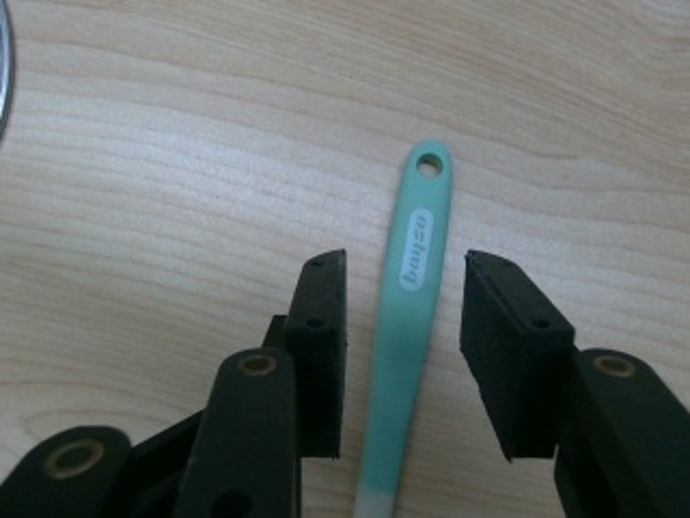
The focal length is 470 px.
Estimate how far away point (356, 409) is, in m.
0.143
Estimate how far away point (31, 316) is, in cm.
14.4
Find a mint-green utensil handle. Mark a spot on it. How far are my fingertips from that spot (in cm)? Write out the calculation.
Where the fingertips would meet: pixel (402, 286), depth ~ 11.2 cm
Mint-green utensil handle: pixel (408, 314), depth ~ 14.0 cm
Ahead = object depth - fingertip depth = 14.0 - 11.2 = 2.8 cm
Right of the fingertips ~ 0.4 cm
Down from the fingertips ~ 1.0 cm
Straight-line distance = sqrt(ahead**2 + right**2 + down**2) = sqrt(2.8**2 + 0.4**2 + 1.0**2) = 3.0 cm
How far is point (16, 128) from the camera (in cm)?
15.0
